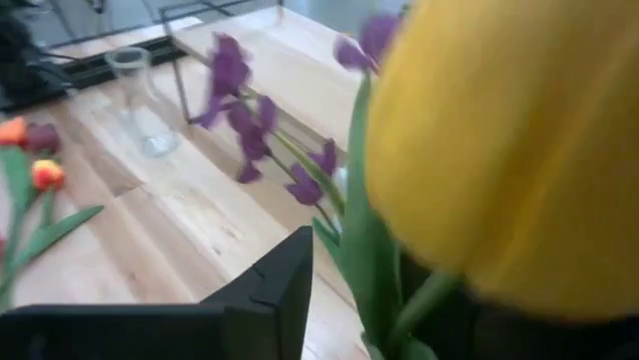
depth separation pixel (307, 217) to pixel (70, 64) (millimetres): 177
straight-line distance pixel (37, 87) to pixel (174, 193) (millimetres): 338
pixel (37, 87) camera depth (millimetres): 541
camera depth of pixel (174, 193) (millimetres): 439
